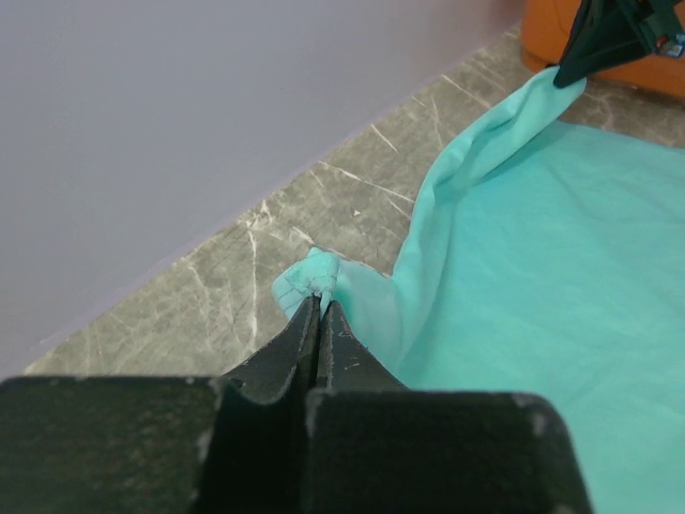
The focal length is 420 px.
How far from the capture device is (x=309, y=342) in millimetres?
103

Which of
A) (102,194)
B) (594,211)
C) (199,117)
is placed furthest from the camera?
(594,211)

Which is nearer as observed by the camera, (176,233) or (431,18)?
(176,233)

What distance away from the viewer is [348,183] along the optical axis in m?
0.472

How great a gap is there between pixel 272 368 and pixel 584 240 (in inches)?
15.45

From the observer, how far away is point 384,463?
30 millimetres

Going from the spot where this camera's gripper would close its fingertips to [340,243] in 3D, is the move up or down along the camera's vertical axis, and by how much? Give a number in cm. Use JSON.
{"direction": "up", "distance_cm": 3.4}

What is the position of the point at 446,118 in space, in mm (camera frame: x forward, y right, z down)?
(530, 134, -179)

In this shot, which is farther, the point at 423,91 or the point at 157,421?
the point at 423,91

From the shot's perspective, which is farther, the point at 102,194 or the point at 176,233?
the point at 176,233

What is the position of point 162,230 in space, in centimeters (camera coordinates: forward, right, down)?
(40.5, -17.3, -2.8)

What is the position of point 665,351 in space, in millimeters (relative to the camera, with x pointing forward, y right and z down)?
(320, 250, 71)

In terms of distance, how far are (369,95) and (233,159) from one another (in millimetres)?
201

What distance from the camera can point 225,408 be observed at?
0.039m

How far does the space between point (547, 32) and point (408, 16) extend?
7.18 inches

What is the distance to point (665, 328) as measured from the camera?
0.331 metres

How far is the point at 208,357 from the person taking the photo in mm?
355

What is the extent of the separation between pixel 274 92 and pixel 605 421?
398 mm

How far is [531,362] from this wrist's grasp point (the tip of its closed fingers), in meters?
0.239

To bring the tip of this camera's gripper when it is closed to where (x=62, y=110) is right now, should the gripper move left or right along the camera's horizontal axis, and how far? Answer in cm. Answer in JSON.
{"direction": "left", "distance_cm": 19.2}

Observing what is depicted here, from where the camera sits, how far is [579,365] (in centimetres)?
31.9

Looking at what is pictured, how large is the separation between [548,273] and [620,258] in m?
0.068

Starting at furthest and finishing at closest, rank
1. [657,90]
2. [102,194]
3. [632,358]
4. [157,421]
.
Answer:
[657,90] > [102,194] > [632,358] > [157,421]

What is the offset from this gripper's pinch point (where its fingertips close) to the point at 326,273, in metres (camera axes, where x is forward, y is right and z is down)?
(0.012, 0.001, -0.012)

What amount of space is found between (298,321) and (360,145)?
424 mm

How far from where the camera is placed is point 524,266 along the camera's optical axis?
14.97 inches

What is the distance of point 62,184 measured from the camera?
1.049 ft
